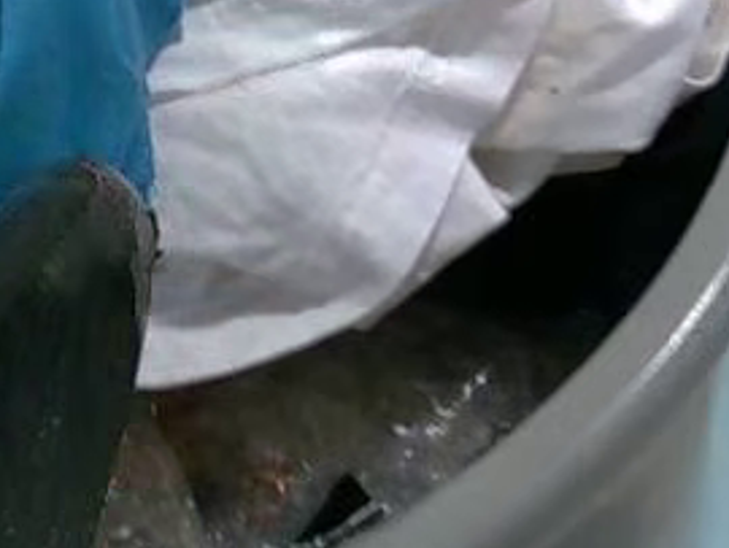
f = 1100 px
Out of the spot at (228,174) and the spot at (414,411), closest to the camera is the spot at (228,174).
In this photo, of the spot at (614,120) and the spot at (112,22), the more distant one is the spot at (614,120).
The z-distance from the camera to the spot at (309,6) is 19.7cm.
The vector from the spot at (336,244) to the spot at (228,174) has a length of 2.3cm.
The spot at (274,47) lies at roughly 19.7cm from the camera.
The camera depth at the spot at (336,244) is 19.4cm.
A straight line from the spot at (274,47) to the spot at (614,120) would be 6.5cm long.
Measured in 3D, the distance from the spot at (309,6) to the spot at (414,411) is 10.6cm.
